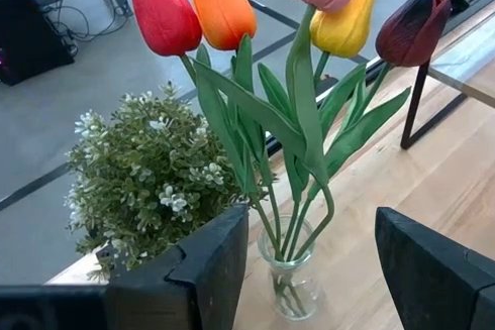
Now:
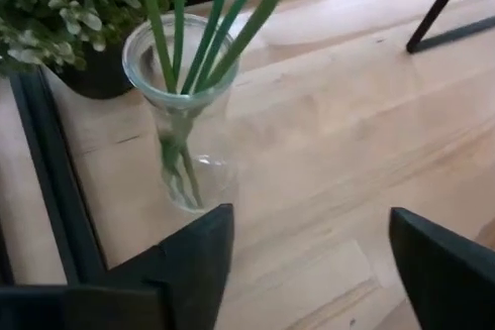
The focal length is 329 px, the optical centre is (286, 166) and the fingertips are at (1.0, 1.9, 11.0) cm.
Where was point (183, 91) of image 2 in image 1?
[287, 259]
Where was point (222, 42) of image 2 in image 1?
[302, 224]
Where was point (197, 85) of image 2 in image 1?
[295, 255]
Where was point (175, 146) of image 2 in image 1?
[284, 283]
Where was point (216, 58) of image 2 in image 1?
[300, 233]
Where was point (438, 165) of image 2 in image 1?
[457, 226]
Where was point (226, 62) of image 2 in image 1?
[311, 239]
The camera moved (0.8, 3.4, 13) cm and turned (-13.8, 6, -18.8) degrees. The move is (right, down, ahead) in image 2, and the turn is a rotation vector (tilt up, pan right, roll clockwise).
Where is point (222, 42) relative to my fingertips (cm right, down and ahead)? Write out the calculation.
Match in image 1: (302, 224)
Lens distortion: small
Without the rotation = (302, 224) rotated by (13.8, -6, 18.8) degrees = (262, 142)
Shift in y = 142 - 42 = 100 px
Pixels from centre = 142 - 166 = -24 px
Depth = (focal length * move down - pixels from centre * move ahead) / shift = (329 * 3.4 - (-24) * 13) / 100 = (1118.6 - (-312)) / 100 = 1430.6 / 100 = 14.3 cm
Right of the camera = (x - centre x) * depth / focal length = (222 - 286) * 14.3 / 329 = -2.8 cm
Down from the camera = (y - centre y) * depth / focal length = (42 - 166) * 14.3 / 329 = -5.4 cm
From the fingertips = (right, down, depth) - fingertips = (-2.8, -5.4, 14.3) - (1.0, 1.9, 11.0) = (-3.8, -7.3, 3.3) cm
If I closed now, would that point be between the fingertips? no
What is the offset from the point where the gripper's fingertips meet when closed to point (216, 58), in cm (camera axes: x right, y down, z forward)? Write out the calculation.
Match in image 1: (300, 233)
Lens distortion: small
Without the rotation = (300, 233) rotated by (13.8, -6, 18.8) degrees = (257, 150)
Shift in y = 150 - 58 = 92 px
Pixels from centre = 150 - 166 = -16 px
Depth = (focal length * move down - pixels from centre * move ahead) / shift = (329 * 3.4 - (-16) * 13) / 92 = (1118.6 - (-208)) / 92 = 1326.6 / 92 = 14.4 cm
Right of the camera = (x - centre x) * depth / focal length = (216 - 286) * 14.4 / 329 = -3.1 cm
Down from the camera = (y - centre y) * depth / focal length = (58 - 166) * 14.4 / 329 = -4.7 cm
From the fingertips = (right, down, depth) - fingertips = (-3.1, -4.7, 14.4) - (1.0, 1.9, 11.0) = (-4.1, -6.6, 3.4) cm
If I closed now, would that point be between the fingertips? no
